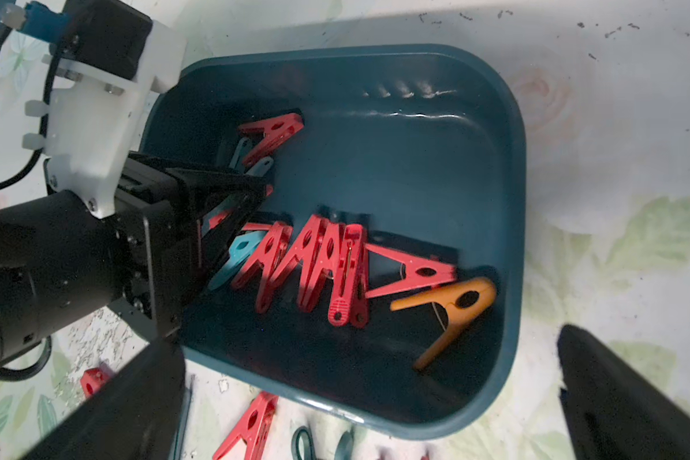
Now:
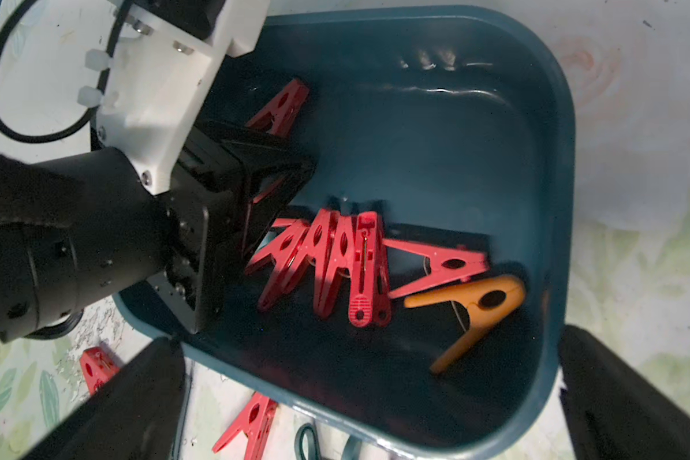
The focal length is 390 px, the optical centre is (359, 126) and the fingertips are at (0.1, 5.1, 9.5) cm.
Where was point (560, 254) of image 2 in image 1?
[517, 260]
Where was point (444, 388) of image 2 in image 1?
[426, 381]
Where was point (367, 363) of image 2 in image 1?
[356, 361]
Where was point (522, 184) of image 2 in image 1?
[492, 196]
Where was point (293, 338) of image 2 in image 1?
[286, 340]
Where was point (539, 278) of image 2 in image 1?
[507, 278]
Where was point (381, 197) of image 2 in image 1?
[367, 211]
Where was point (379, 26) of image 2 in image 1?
[359, 61]
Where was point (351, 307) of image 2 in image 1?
[331, 308]
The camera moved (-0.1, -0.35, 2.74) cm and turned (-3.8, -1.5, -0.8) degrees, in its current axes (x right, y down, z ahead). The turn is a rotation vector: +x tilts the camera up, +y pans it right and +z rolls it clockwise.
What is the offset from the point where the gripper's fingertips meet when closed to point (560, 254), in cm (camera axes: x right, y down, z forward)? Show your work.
Match in image 1: (517, 260)
Lens distortion: small
Corrected for the turn = (517, 260) rotated by (3.8, 1.5, 0.8) degrees = (524, 235)
Disparity in x = 524 - 560 = -36 px
Pixels from centre = 524 - 359 = 165 px
Depth = (focal length * move right - pixels from centre * move ahead) / disparity = (390 * (-0.1) - 165 * 2.74) / (-36) = (-39 - 452.1) / (-36) = -491.1 / (-36) = 13.6 cm
Right of the camera: about 7.0 cm
Down from the camera: about 4.1 cm
From the fingertips = (right, down, depth) - fingertips = (7.0, 4.1, 13.6) - (0.1, 5.1, 9.5) = (6.9, -1.0, 4.1) cm
If I closed now, would that point be between the fingertips? no
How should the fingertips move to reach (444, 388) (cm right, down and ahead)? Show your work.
Match in image 1: (426, 381)
Lens distortion: small
Corrected for the turn = (426, 381) rotated by (3.8, 1.5, 0.8) degrees = (430, 348)
Disparity in y = 348 - 388 = -40 px
Pixels from centre = 348 - 126 = 222 px
Depth = (focal length * move down - pixels from centre * move ahead) / disparity = (390 * (-0.35) - 222 * 2.74) / (-40) = (-136.5 - 608.28) / (-40) = -744.78 / (-40) = 18.6 cm
Right of the camera: about 4.1 cm
Down from the camera: about 11.6 cm
From the fingertips = (right, down, depth) - fingertips = (4.1, 11.6, 18.6) - (0.1, 5.1, 9.5) = (4.0, 6.5, 9.1) cm
If I closed now, would that point be between the fingertips? no
